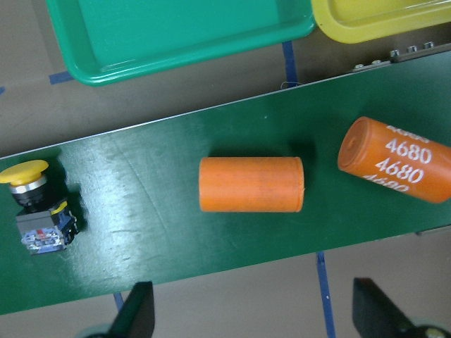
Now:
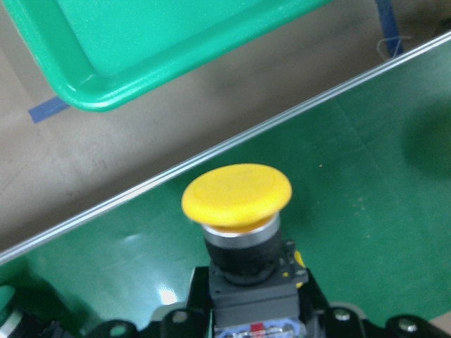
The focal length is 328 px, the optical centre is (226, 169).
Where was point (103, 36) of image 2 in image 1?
[106, 40]
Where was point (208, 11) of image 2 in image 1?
[175, 39]
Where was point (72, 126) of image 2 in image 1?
[74, 91]
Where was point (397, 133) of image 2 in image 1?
[255, 137]
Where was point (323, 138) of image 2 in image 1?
[211, 129]
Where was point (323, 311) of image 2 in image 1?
on the gripper
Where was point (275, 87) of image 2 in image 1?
[209, 97]
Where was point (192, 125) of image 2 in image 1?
[151, 109]
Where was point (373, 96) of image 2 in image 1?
[243, 112]
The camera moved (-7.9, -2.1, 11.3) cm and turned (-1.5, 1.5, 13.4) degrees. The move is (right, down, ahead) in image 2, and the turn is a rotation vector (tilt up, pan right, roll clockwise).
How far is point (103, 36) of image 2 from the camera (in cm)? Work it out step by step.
Match in image 1: (106, 40)
Lens distortion: small
With the camera's turn undone = (106, 40) rotated by (1.5, -1.5, -13.4) degrees = (67, 62)
Disparity in x = 67 - 103 = -36 px
Pixels from centre = 67 - 226 = -159 px
Depth = (focal length * move right - pixels from centre * move ahead) / disparity = (328 * (-7.9) - (-159) * 11.3) / (-36) = (-2591.2 - (-1796.7)) / (-36) = -794.5 / (-36) = 22.1 cm
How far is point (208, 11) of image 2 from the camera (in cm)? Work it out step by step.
Match in image 1: (175, 39)
Lens distortion: small
With the camera's turn undone = (175, 39) rotated by (1.5, -1.5, -13.4) degrees = (135, 45)
Disparity in x = 135 - 208 = -73 px
Pixels from centre = 135 - 226 = -91 px
Depth = (focal length * move right - pixels from centre * move ahead) / disparity = (328 * (-7.9) - (-91) * 11.3) / (-73) = (-2591.2 - (-1028.3)) / (-73) = -1562.9 / (-73) = 21.4 cm
